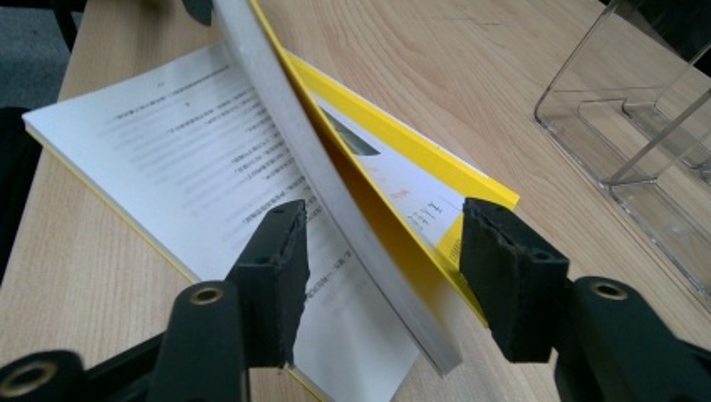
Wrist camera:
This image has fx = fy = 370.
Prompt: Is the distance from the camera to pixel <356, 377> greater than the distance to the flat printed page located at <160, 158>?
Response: no

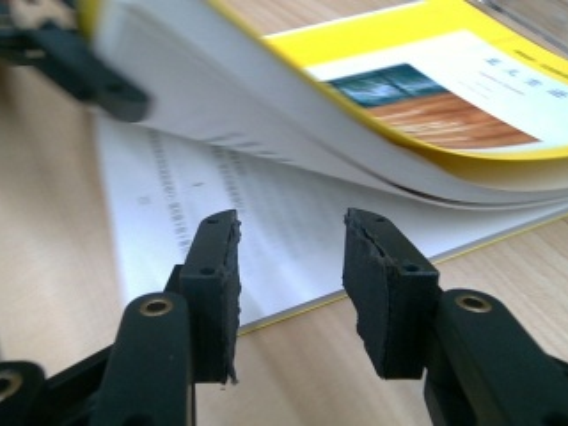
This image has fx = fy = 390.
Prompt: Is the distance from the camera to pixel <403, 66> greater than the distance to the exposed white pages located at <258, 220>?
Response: yes

